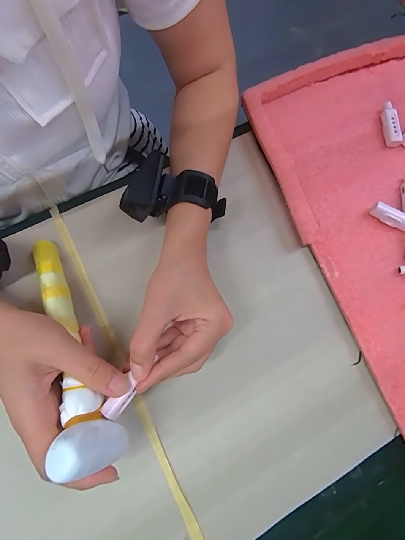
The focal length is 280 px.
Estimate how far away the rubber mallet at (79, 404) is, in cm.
23.4
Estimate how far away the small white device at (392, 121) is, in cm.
33.4
